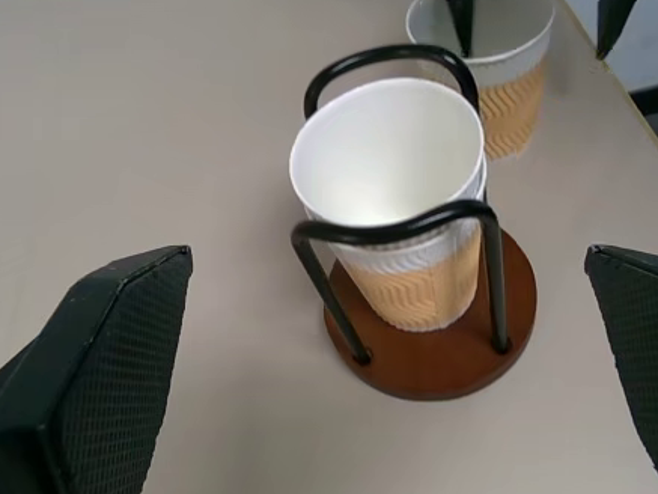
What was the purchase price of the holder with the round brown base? The photo cannot tell.
What's the camera's distance to point (x=122, y=350) in centimetres? 7.4 cm.
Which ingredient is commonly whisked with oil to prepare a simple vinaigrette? Vinegar.
Give an estimate of the distance between point (x=417, y=222) and the loose paper cup at (x=505, y=82). Use centimetres. 13.2 cm.
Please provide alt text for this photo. A white and tan paper cup stands in a holder on a pale table, with another cup behind it and dark gripper fingers at the edges.
Between the loose paper cup at (x=505, y=82) and point (x=62, y=229), which is further from where the shot was taken? Point (x=62, y=229).
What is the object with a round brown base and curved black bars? It is a holder with a paper cup standing in it.
